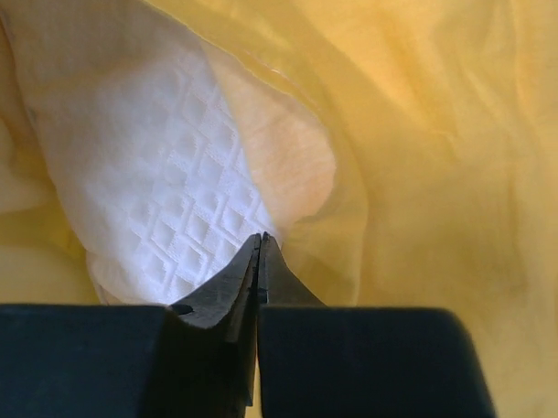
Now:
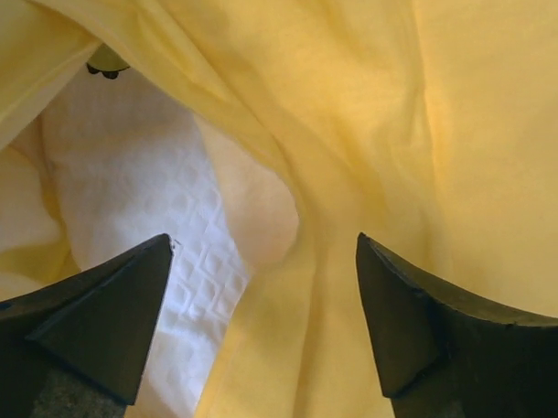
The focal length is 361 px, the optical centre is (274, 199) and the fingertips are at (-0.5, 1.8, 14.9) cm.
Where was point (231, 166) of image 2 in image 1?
[247, 91]
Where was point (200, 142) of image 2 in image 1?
[205, 63]
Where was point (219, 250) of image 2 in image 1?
[239, 202]
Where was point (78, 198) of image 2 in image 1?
[64, 150]
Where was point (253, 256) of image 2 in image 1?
[284, 207]
